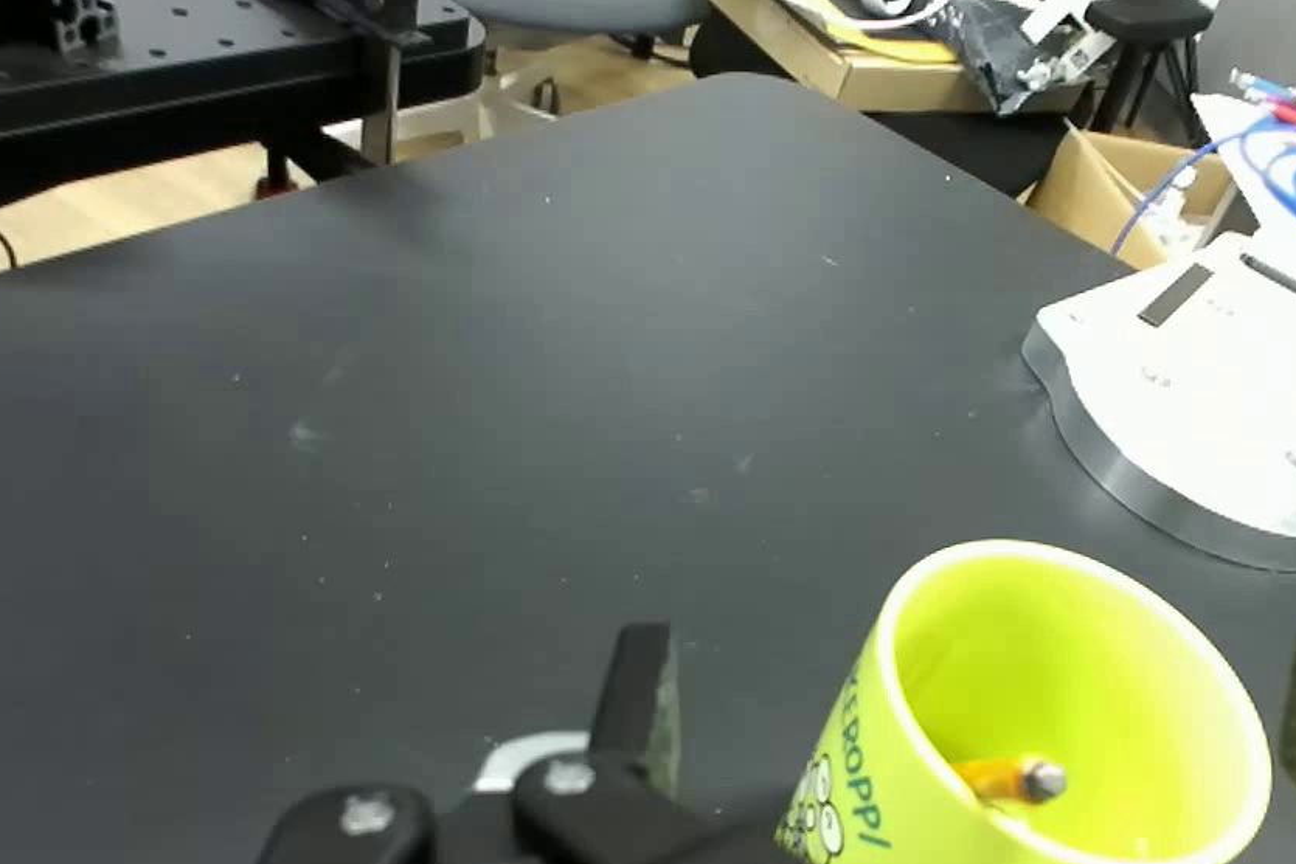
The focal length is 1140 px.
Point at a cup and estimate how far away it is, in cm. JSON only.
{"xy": [1028, 656], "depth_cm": 27.5}
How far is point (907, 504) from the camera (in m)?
0.418
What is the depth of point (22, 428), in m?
0.332
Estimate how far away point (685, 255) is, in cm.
50.4
